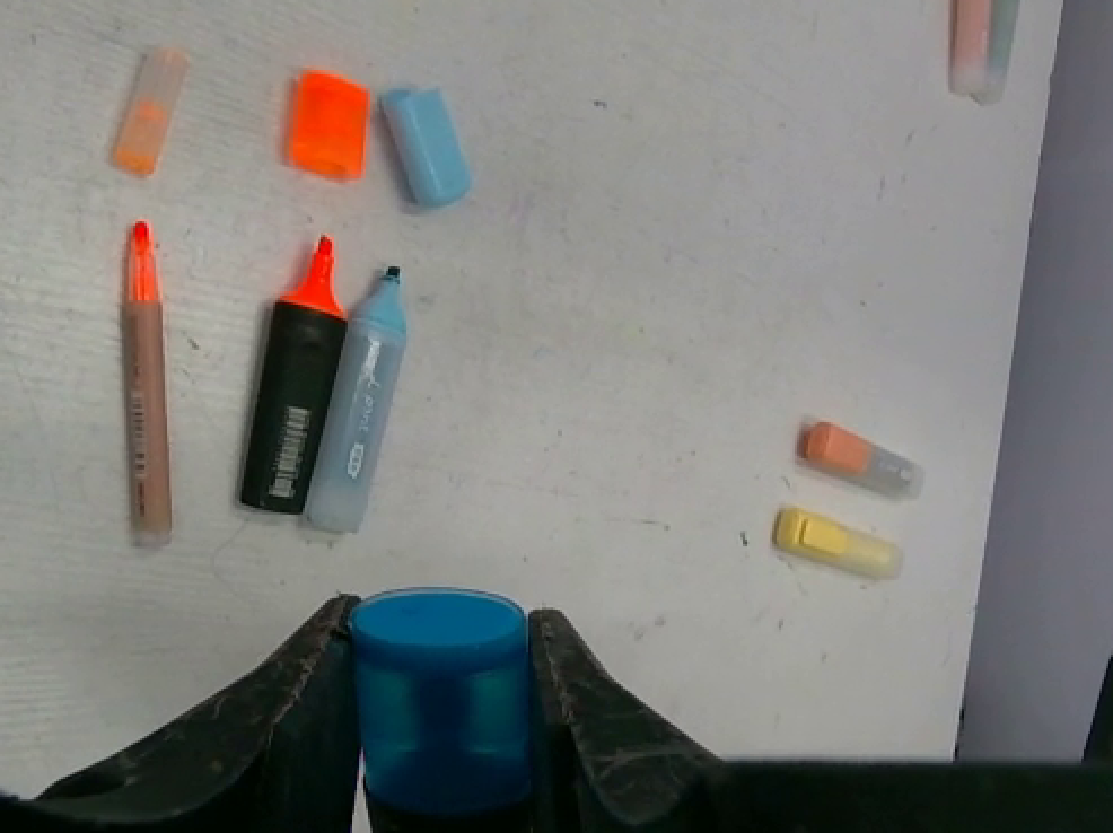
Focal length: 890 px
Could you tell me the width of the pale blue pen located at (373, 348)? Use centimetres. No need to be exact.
approximately 2 centimetres

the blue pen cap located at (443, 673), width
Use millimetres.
approximately 19 millimetres

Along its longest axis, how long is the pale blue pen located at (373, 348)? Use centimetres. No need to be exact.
approximately 10 centimetres

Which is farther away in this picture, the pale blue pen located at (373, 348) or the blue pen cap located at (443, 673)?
the pale blue pen

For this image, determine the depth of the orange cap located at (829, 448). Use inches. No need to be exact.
approximately 20 inches

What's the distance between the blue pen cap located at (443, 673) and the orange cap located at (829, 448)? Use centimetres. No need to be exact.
approximately 43 centimetres

